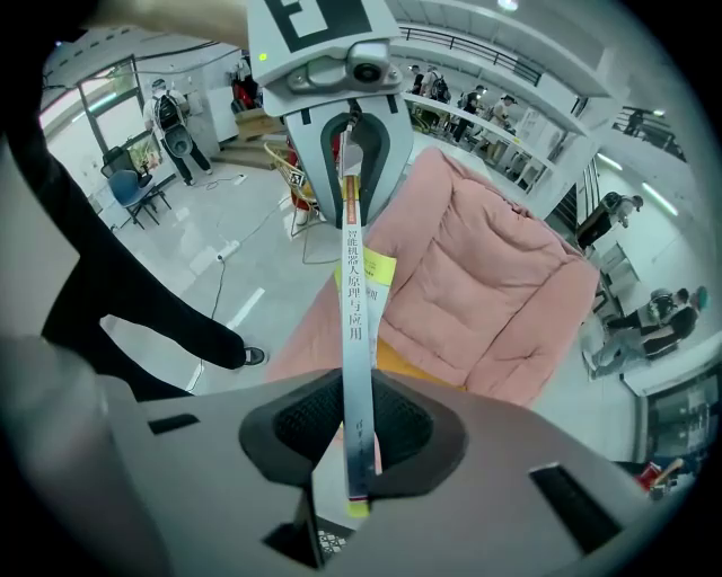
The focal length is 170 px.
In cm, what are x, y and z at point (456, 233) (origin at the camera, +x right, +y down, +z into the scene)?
(26.5, -14.5, 41.7)

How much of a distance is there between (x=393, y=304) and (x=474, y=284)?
0.27 metres

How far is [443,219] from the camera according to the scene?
0.42 m

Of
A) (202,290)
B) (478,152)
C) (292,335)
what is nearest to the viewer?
(292,335)

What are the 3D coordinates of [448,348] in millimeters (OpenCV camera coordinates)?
(300, 209, 516)

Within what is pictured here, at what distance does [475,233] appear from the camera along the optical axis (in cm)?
39.0

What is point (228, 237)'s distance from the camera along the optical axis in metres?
1.24

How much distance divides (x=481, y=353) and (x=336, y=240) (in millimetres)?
1205

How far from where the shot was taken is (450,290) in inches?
19.20

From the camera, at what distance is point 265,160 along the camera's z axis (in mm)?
1865

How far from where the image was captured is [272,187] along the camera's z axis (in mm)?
1657

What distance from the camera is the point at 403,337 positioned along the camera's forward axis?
568 millimetres

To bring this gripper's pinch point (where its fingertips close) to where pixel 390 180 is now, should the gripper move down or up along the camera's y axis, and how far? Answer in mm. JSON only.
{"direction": "up", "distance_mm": 141}

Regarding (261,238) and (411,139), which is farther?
(261,238)

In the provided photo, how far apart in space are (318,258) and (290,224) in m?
0.47

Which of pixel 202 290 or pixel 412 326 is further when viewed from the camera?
pixel 202 290

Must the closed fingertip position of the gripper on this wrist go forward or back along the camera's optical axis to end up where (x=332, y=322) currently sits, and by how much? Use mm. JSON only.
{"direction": "forward", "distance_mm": 285}

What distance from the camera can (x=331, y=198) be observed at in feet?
0.42

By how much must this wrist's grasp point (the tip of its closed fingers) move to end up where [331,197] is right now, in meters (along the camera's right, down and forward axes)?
(-0.016, -0.124, 0.020)

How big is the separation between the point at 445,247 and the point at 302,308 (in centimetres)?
86.8

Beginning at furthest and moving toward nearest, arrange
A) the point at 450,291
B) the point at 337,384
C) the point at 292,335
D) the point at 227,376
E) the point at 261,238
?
the point at 261,238 → the point at 227,376 → the point at 450,291 → the point at 292,335 → the point at 337,384

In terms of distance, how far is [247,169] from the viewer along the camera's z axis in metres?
1.87

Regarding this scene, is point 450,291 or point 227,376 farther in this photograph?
point 227,376

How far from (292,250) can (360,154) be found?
1555 mm

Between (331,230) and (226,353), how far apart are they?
1.15 m

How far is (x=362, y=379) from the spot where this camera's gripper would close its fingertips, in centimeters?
1.5

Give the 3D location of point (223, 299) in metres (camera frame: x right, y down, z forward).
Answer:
(-0.918, 0.085, 0.978)
